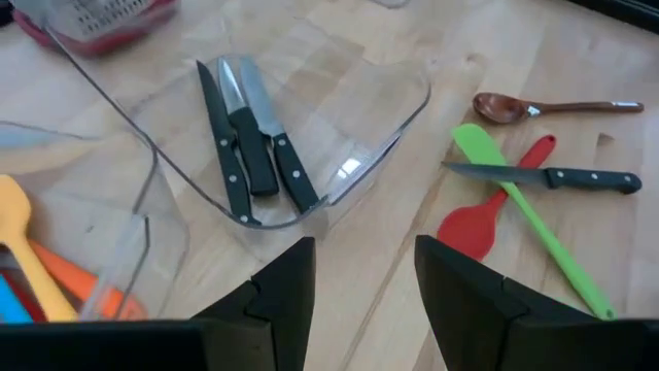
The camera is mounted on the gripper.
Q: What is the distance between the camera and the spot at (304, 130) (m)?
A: 0.322
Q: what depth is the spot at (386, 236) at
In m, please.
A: 0.275
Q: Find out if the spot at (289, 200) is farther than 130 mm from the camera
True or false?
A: true
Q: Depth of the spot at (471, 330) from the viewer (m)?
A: 0.071
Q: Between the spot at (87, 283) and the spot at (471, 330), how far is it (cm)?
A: 24.8
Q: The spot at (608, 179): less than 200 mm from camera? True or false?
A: false
